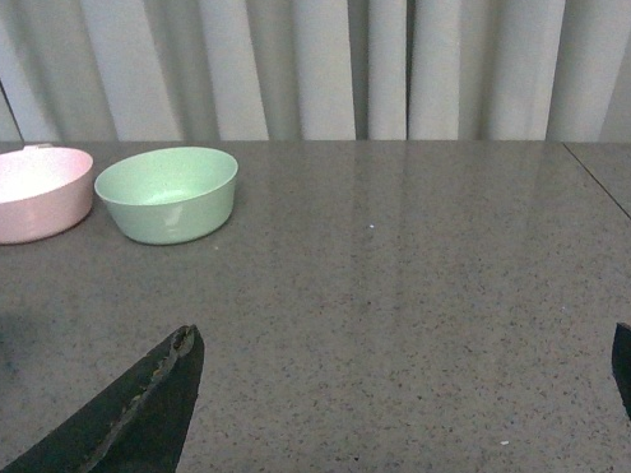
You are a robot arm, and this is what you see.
Q1. distance camera the spot at (590, 50)
I need it in inches. No need to be exact. Use a full sentence.
A1. Looking through the camera, the spot at (590, 50) is about 22 inches away.

Q2. Range to the spot at (374, 304)? I need it in inches. No need to be exact. Use a full sentence.
A2. In this image, the depth of the spot at (374, 304) is roughly 14 inches.

Q3. What is the depth value of the spot at (518, 324)? I need it in inches. No need to be exact. Use a full sentence.
A3. The distance between the camera and the spot at (518, 324) comes out to 13 inches.

Q4. Between the spot at (393, 200) and the spot at (490, 353), what's closest to the camera? Use a full sentence.
A4. When the spot at (393, 200) and the spot at (490, 353) are compared by distance to the camera, the closer is the spot at (490, 353).

Q5. Find the depth of the spot at (298, 467). I need it in inches. No need to be exact. Use a full sentence.
A5. The spot at (298, 467) is at a depth of 10 inches.

Q6. Estimate the camera's range to the spot at (355, 68). I need it in inches. No need to be exact. Use a full sentence.
A6. The range from the camera to the spot at (355, 68) is 24 inches.

